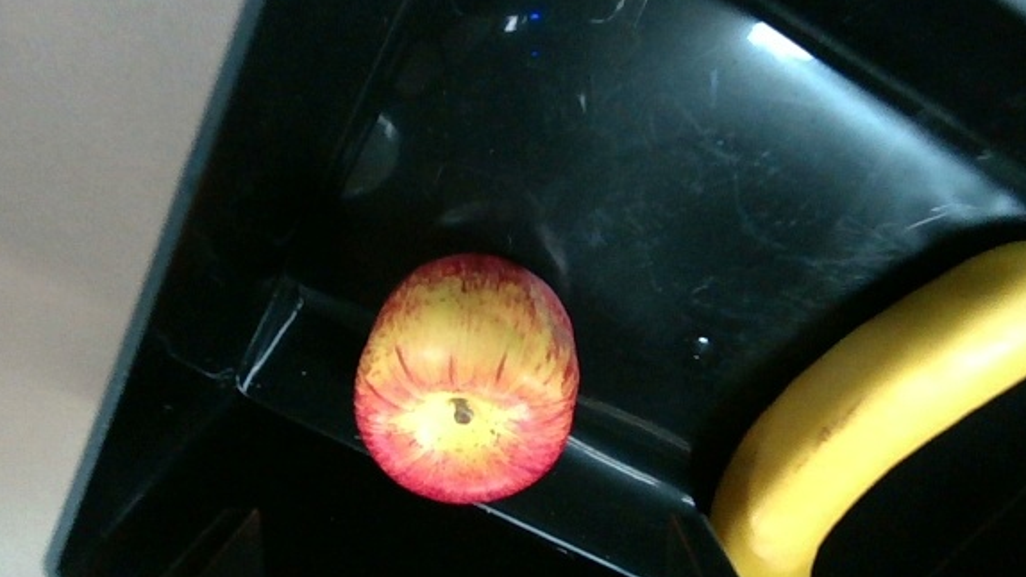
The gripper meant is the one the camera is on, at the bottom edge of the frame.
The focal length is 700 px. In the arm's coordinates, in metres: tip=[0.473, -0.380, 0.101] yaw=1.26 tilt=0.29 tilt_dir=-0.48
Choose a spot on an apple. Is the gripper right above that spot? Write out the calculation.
Apple: pixel (469, 361)
Spot straight below the gripper: (479, 446)
Offset right in the image ≈ -0.002 m
Offset up in the image ≈ 0.029 m
Image right, in the arm's axes = (cos(yaw), sin(yaw)) = (cos(1.26), sin(1.26)) = (0.306, 0.952)
Image up, in the arm's axes = (-sin(yaw), cos(yaw)) = (-0.952, 0.306)
Move = offset right × image right + offset up × image up = -0.002 × (0.306, 0.952) + 0.029 × (-0.952, 0.306) = (-0.028, 0.007) m
Target = tip + move = (0.473, -0.380) + (-0.028, 0.007) = (0.445, -0.373) m
Distance to move = √((-0.028)² + 0.007²) = 0.029 m
Lined up (within 0.02 m)? 0.029 ≥ 0.02, so no
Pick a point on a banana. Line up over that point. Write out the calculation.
Banana: pixel (989, 324)
Spot straight below the gripper: (479, 446)
Offset right in the image ≈ 0.157 m
Offset up in the image ≈ 0.027 m
Image right, in the arm's axes = (cos(yaw), sin(yaw)) = (cos(1.26), sin(1.26)) = (0.306, 0.952)
Image up, in the arm's axes = (-sin(yaw), cos(yaw)) = (-0.952, 0.306)
Move = offset right × image right + offset up × image up = 0.157 × (0.306, 0.952) + 0.027 × (-0.952, 0.306) = (0.022, 0.158) m
Target = tip + move = (0.473, -0.380) + (0.022, 0.158) = (0.495, -0.222) m
Distance to move = √(0.022² + 0.158²) = 0.160 m
Lined up before the move (within 0.02 m)? 0.160 ≥ 0.02, so no
